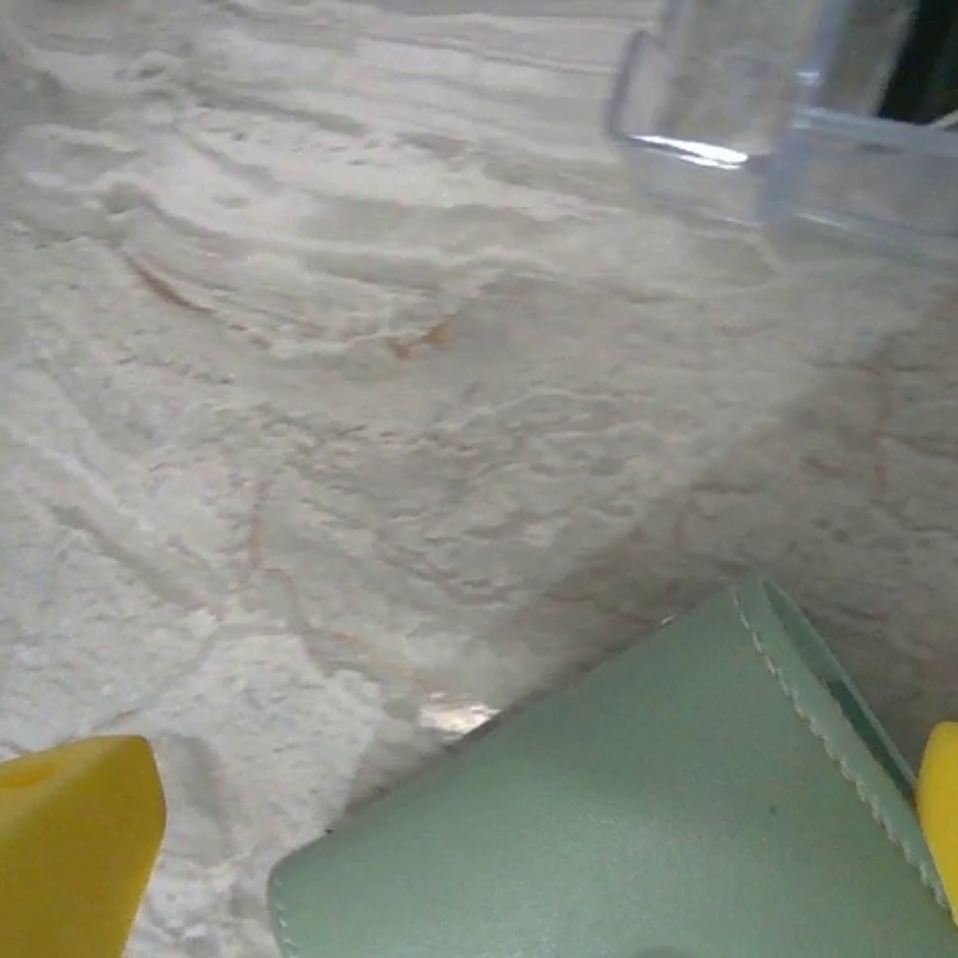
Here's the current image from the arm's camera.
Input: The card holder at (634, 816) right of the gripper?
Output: yes
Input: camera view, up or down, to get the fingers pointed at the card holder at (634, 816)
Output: down
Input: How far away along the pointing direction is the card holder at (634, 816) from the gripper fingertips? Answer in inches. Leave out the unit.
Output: 0.4
